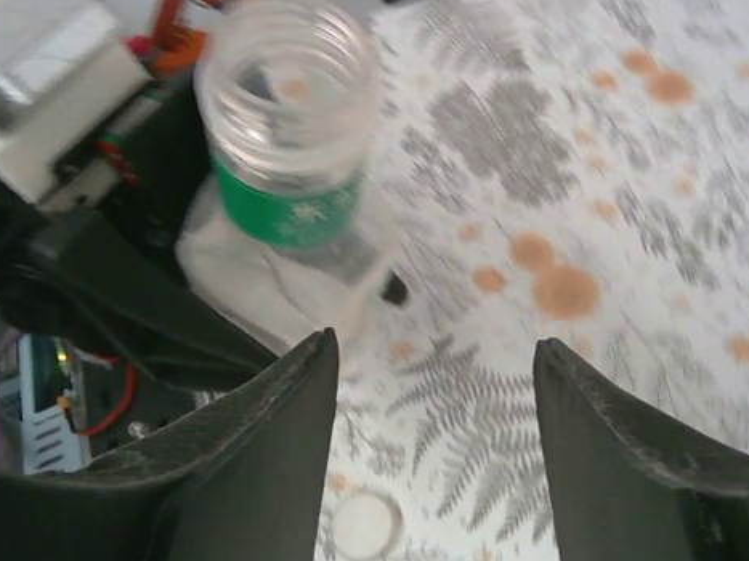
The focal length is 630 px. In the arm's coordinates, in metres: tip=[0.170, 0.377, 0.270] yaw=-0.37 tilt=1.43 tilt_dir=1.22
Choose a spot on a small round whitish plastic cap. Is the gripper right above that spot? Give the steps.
Small round whitish plastic cap: at (366, 518)
Going straight down, the gripper lands at: (495, 536)
Gap right in the picture ≈ -0.078 m
Gap up in the picture ≈ 0.012 m
Picture right, in the arm's axes = (cos(yaw), sin(yaw)) = (cos(-0.37), sin(-0.37)) = (0.932, -0.362)
Picture up, in the arm's axes = (-sin(yaw), cos(yaw)) = (0.362, 0.932)
Move = gap right · picture right + gap up · picture up = -0.078 · (0.932, -0.362) + 0.012 · (0.362, 0.932) = (-0.068, 0.039) m
New position = tip + move = (0.170, 0.377) + (-0.068, 0.039) = (0.102, 0.416) m
Distance to move = √((-0.068)² + 0.039²) = 0.078 m
Lined up (within 0.02 m)? 0.078 ≥ 0.02, so no
